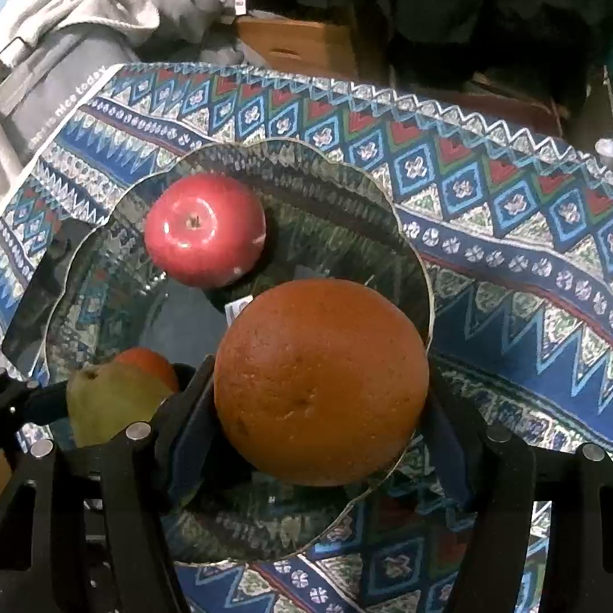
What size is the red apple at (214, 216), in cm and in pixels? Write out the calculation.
True size: about 6.8 cm
Edges: (174, 278), (239, 181)
Size in the image = sqrt((239 - 174)^2 + (278 - 181)^2) = 117 px
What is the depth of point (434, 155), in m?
0.214
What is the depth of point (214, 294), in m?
0.226
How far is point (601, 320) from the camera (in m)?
0.141
